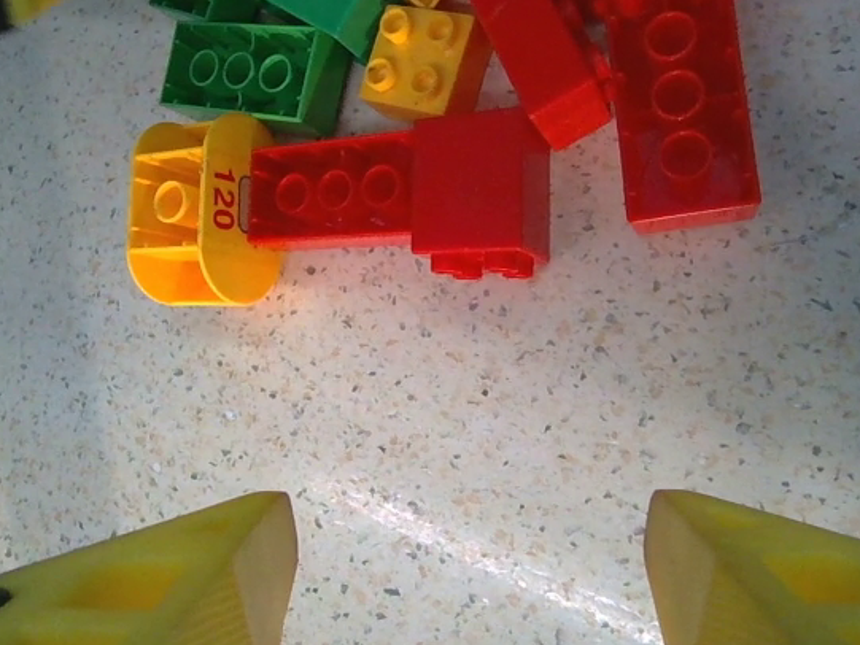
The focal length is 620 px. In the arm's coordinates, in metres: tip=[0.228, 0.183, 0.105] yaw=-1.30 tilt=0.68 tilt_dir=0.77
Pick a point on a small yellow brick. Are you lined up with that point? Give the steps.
Small yellow brick: at (431, 54)
Going straight down, the gripper lands at: (586, 449)
Gap right in the picture ≈ -0.038 m
Gap up in the picture ≈ 0.118 m
Picture right, in the arm's axes = (cos(yaw), sin(yaw)) = (cos(-1.30), sin(-1.30)) = (0.267, -0.964)
Picture up, in the arm's axes = (-sin(yaw), cos(yaw)) = (0.964, 0.267)
Move = gap right × picture right + gap up × picture up = -0.038 × (0.267, -0.964) + 0.118 × (0.964, 0.267) = (0.104, 0.068) m
New position = tip + move = (0.228, 0.183) + (0.104, 0.068) = (0.332, 0.251) m
Distance to move = √(0.104² + 0.068²) = 0.124 m
Lined up (within 0.02 m)? 0.124 ≥ 0.02, so no
